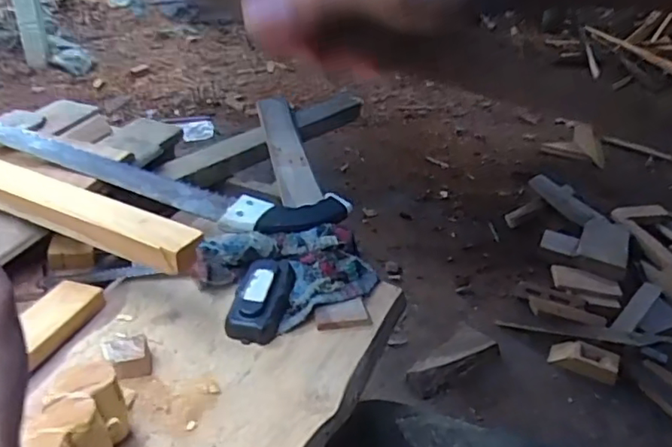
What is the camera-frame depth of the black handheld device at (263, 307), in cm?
61.1
